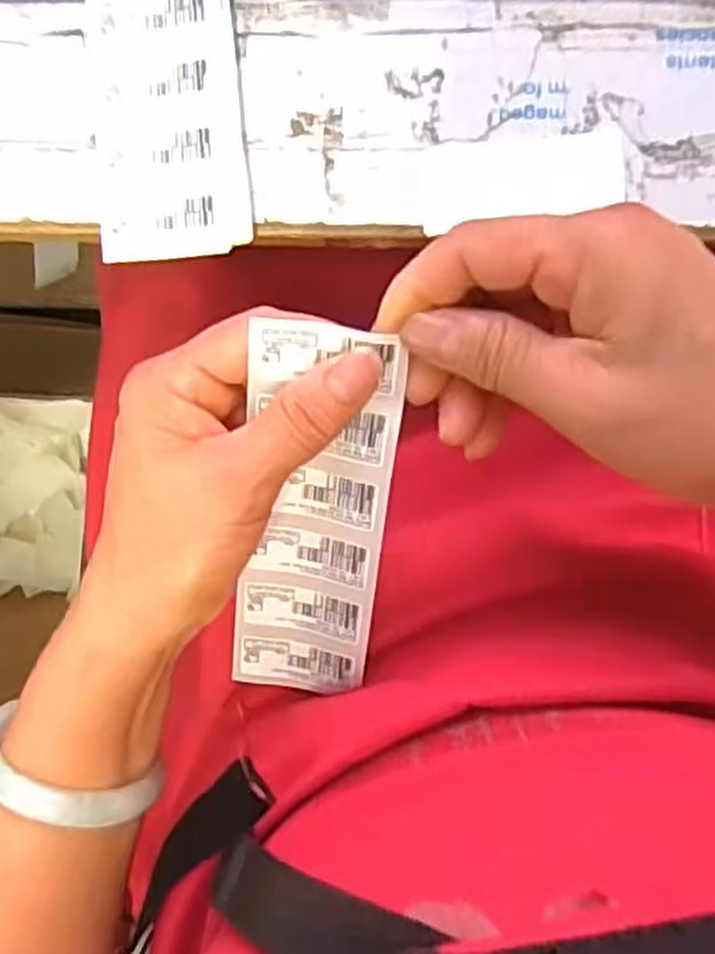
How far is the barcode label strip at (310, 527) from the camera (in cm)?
29.0
